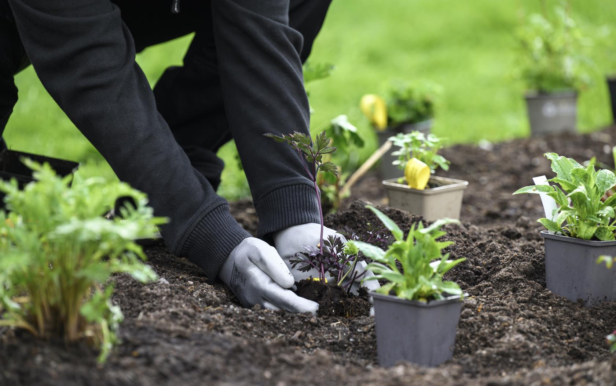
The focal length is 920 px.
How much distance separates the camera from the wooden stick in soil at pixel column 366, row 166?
1580 mm
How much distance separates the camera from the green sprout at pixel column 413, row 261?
969 mm
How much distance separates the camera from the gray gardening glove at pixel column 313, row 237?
1182 mm
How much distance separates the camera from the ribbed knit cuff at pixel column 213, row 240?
1165 mm
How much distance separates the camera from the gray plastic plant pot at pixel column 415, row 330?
963 mm
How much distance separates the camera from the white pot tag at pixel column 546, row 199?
1139 mm
